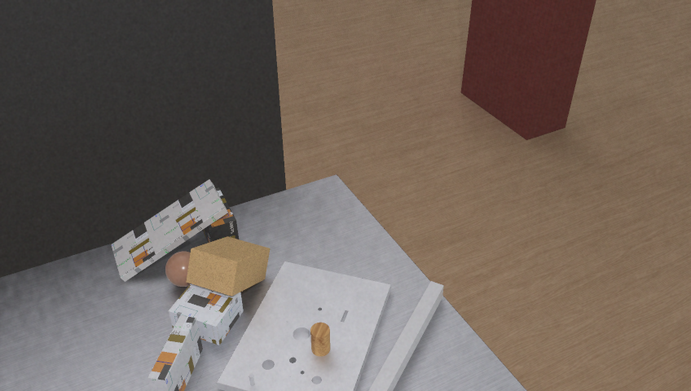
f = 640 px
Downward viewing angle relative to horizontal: 38°
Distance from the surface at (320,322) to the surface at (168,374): 18.0 centimetres
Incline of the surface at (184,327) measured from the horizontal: 1°
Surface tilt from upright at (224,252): 61°
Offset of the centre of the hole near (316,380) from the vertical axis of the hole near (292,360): 3.7 centimetres
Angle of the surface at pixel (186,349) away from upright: 0°
